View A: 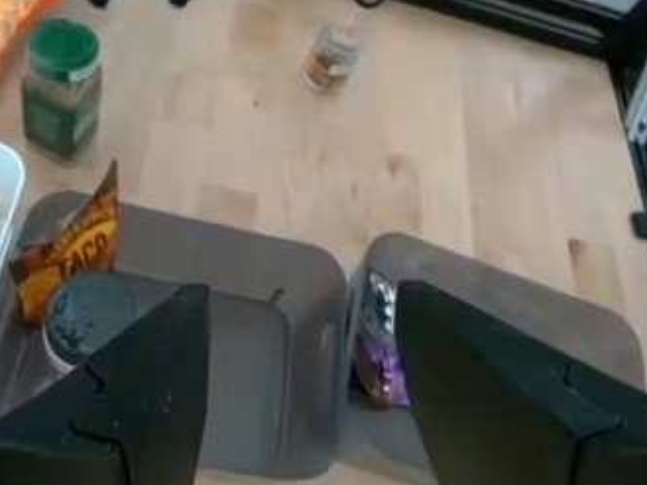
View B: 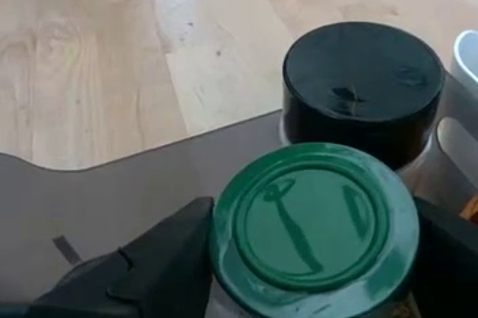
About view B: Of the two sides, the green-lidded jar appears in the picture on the right.
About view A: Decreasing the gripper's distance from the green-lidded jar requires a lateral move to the left.
